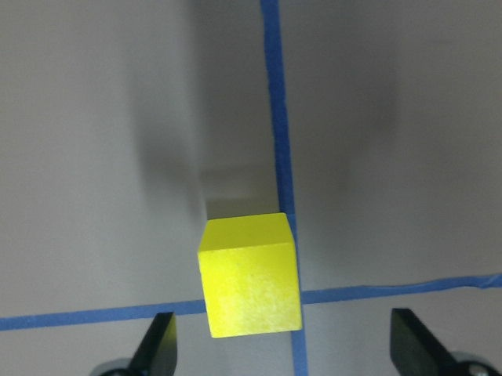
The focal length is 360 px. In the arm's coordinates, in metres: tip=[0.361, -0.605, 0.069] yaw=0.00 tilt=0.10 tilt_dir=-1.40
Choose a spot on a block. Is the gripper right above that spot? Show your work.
Block: pixel (246, 252)
Spot straight below the gripper: (276, 289)
Offset right in the picture ≈ -0.015 m
Offset up in the picture ≈ 0.021 m
Picture right, in the arm's axes = (cos(yaw), sin(yaw)) = (cos(0.00), sin(0.00)) = (1.000, 0.000)
Picture up, in the arm's axes = (-sin(yaw), cos(yaw)) = (0.000, 1.000)
Move = offset right × picture right + offset up × picture up = -0.015 × (1.000, 0.000) + 0.021 × (0.000, 1.000) = (-0.015, 0.021) m
Target = tip + move = (0.361, -0.605) + (-0.015, 0.021) = (0.346, -0.584) m
Length of the move = √((-0.015)² + 0.021²) = 0.026 m
Lined up (within 0.02 m)? 0.026 ≥ 0.02, so no
